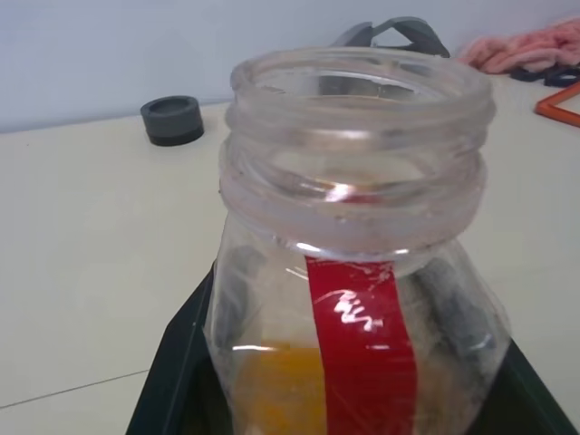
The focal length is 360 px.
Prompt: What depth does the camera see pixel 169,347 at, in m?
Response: Its depth is about 0.067 m.

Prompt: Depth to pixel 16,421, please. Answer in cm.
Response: 18.1 cm or so.

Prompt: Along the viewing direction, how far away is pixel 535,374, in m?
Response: I'd say 0.068 m.

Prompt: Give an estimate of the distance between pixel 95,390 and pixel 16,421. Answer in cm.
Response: They're about 3.8 cm apart.

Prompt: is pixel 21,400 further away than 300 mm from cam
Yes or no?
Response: no

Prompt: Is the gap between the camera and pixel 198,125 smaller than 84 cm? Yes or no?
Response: yes

